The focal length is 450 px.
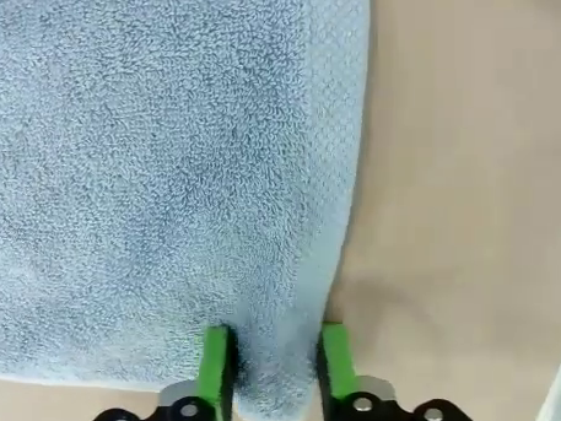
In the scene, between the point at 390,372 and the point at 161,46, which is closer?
the point at 161,46

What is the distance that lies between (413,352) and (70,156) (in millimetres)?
135

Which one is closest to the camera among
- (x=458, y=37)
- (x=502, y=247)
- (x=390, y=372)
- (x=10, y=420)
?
(x=458, y=37)

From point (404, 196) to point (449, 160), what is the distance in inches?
0.70

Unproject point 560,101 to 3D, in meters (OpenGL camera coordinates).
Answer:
(0.086, 0.035, -0.116)

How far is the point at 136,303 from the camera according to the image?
147mm

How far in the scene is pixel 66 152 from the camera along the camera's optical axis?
5.00 inches

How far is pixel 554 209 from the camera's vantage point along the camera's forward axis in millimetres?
129

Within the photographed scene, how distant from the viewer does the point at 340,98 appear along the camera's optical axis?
0.12 metres

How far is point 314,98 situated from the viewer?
12.0 cm

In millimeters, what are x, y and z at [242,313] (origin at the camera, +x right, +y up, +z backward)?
(-13, -34, -146)

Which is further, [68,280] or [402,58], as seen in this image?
[68,280]

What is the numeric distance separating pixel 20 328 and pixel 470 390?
18.4 cm

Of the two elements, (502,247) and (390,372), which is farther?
(390,372)

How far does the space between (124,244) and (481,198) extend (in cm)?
11.4

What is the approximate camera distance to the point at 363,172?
128mm

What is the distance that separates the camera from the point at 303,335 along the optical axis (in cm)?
14.4

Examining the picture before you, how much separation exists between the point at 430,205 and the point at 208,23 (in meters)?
0.08

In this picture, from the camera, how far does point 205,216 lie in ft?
0.44

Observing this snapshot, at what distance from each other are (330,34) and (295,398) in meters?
0.12

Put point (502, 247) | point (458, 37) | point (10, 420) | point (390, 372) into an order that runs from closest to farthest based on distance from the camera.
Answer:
1. point (458, 37)
2. point (502, 247)
3. point (390, 372)
4. point (10, 420)

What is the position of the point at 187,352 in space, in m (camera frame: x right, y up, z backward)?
(-0.034, -0.052, -0.154)

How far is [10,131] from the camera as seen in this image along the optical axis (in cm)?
12.4
